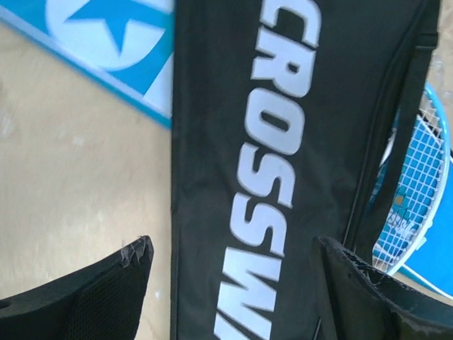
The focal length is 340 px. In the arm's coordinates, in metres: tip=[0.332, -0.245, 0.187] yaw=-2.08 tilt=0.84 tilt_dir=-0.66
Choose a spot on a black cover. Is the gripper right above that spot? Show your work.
Black cover: pixel (300, 65)
Going straight down, the gripper lands at: (219, 215)
Offset right in the picture: about 0.065 m
Offset up in the picture: about 0.123 m
Picture right, in the arm's axes = (cos(yaw), sin(yaw)) = (cos(-2.08), sin(-2.08)) = (-0.487, -0.873)
Picture up, in the arm's axes = (-sin(yaw), cos(yaw)) = (0.873, -0.487)
Move = offset right * picture right + offset up * picture up = 0.065 * (-0.487, -0.873) + 0.123 * (0.873, -0.487) = (0.076, -0.117) m
Goal = tip + move = (0.332, -0.245) + (0.076, -0.117) = (0.408, -0.362) m
Distance to move = sqrt(0.076^2 + (-0.117)^2) = 0.140 m
Lined up (within 0.02 m)? 0.140 >= 0.02, so no
